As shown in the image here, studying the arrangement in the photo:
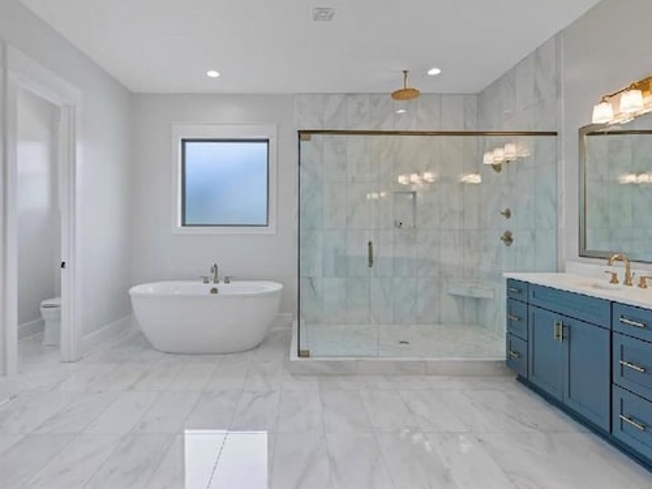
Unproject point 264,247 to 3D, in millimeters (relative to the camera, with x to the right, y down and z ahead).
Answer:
(-736, 29, 5233)

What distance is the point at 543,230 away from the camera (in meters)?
3.90

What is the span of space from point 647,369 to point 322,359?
220 centimetres

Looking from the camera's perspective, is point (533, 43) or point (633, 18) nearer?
point (633, 18)

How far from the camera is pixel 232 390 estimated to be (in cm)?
321

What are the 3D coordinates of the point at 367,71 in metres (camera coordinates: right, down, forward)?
(0.41, -1.74, 4.42)

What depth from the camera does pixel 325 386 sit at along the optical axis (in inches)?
132

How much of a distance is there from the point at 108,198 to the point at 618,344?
4.53m

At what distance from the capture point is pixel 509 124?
4.60 m

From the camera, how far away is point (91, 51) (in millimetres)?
3967

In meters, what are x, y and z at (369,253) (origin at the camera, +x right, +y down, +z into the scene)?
(0.42, 0.09, 4.25)

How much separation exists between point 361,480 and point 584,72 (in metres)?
3.27

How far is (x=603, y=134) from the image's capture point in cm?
321

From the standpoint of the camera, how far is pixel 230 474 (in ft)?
6.80

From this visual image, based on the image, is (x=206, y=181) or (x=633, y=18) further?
(x=206, y=181)

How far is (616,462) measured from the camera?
225cm

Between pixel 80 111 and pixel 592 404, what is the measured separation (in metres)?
4.52

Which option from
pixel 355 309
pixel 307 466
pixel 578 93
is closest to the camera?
pixel 307 466

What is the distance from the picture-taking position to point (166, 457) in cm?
223

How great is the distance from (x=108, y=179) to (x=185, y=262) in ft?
4.10

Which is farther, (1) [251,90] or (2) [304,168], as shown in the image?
(1) [251,90]

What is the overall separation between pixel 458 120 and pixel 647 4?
257cm

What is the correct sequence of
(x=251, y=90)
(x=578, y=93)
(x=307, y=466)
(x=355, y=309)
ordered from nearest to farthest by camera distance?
(x=307, y=466), (x=578, y=93), (x=355, y=309), (x=251, y=90)
